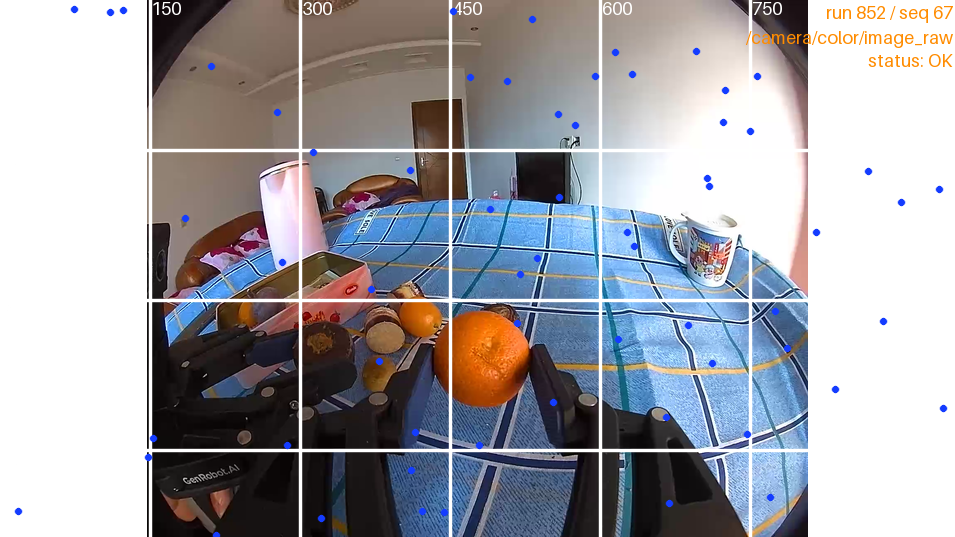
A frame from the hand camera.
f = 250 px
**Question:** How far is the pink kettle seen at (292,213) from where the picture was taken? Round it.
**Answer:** 0.39 metres

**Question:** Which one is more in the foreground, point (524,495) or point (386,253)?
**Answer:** point (524,495)

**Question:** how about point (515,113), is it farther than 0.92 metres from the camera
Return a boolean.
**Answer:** true

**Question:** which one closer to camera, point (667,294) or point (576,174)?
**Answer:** point (667,294)

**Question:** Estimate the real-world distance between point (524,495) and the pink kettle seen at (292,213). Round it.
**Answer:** 0.55 metres

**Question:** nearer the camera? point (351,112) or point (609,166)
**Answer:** point (609,166)

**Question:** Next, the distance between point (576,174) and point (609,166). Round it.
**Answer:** 0.33 metres

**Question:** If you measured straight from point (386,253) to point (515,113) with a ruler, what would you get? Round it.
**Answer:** 2.51 metres

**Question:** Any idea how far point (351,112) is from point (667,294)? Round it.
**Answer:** 4.73 metres

